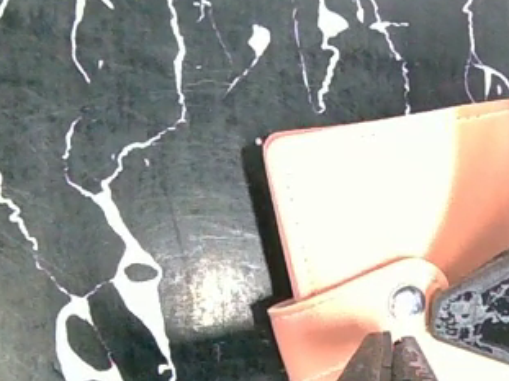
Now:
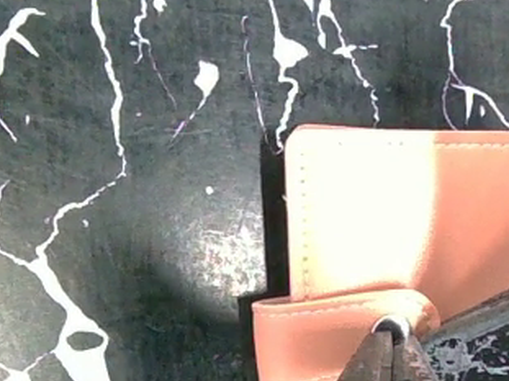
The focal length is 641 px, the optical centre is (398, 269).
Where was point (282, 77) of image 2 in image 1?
[325, 45]
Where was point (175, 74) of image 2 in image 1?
[232, 34]
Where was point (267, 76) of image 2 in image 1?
[312, 42]
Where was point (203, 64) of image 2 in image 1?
[257, 27]
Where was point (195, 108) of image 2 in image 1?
[248, 66]
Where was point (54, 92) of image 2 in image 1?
[125, 41]
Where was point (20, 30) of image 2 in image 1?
out of view
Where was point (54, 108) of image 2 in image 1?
[125, 56]
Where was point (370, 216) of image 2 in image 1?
[407, 166]
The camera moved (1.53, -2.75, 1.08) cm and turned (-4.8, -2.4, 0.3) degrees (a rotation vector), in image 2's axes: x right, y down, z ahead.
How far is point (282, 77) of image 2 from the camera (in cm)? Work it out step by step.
Match in image 1: (325, 45)
Lens distortion: small
Without the rotation = (325, 45) rotated by (4.8, 2.4, -0.3) degrees = (349, -16)
Parallax in y = -16 − 77 = -93 px
Pixels from centre = -16 − 269 = -285 px
Depth = (focal length × move down − pixels from centre × move ahead) ÷ parallax = (641 × (-2.75) − (-285) × 1.08) ÷ (-93) = (-1762.75 − (-307.8)) ÷ (-93) = -1454.95 ÷ (-93) = 15.6 cm
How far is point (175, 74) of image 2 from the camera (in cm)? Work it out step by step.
Match in image 1: (232, 34)
Lens distortion: small
Without the rotation = (232, 34) rotated by (4.8, 2.4, -0.3) degrees = (254, -25)
Parallax in y = -25 − 74 = -99 px
Pixels from centre = -25 − 269 = -294 px
Depth = (focal length × move down − pixels from centre × move ahead) ÷ parallax = (641 × (-2.75) − (-294) × 1.08) ÷ (-99) = (-1762.75 − (-317.52)) ÷ (-99) = -1445.23 ÷ (-99) = 14.6 cm
